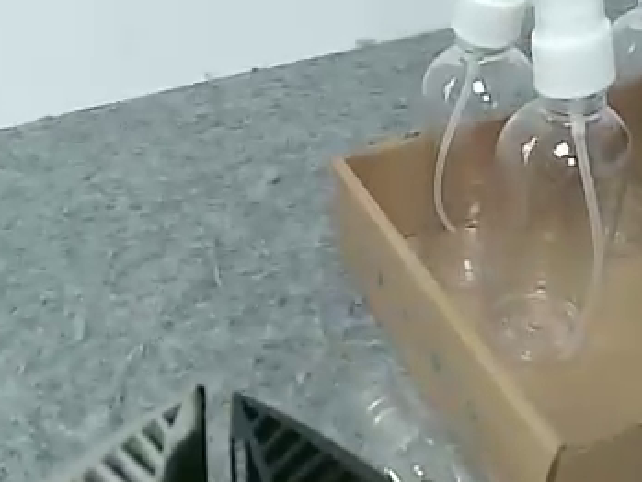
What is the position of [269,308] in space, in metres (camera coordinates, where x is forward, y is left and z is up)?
(0.403, 0.025, -0.033)

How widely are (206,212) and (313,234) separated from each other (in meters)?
0.065

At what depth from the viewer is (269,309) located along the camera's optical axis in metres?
0.402

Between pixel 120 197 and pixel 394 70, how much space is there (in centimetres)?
21.2

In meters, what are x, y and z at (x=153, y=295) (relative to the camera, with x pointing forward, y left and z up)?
(0.414, 0.084, -0.027)

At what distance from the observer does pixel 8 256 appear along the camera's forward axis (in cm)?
44.5

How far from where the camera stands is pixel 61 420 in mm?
356

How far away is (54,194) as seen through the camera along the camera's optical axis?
487mm

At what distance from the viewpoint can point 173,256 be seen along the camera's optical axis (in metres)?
0.437

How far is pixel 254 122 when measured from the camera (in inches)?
21.15

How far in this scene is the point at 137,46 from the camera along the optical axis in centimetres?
57.1

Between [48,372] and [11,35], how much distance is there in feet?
0.876

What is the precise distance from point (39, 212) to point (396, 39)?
0.288 meters

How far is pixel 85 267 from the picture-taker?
0.433 m

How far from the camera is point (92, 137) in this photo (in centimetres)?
53.4

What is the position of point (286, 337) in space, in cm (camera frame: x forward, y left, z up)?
(38.6, 1.6, -4.5)

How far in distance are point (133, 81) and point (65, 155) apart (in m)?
0.091

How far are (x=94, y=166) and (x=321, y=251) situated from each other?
0.165 metres
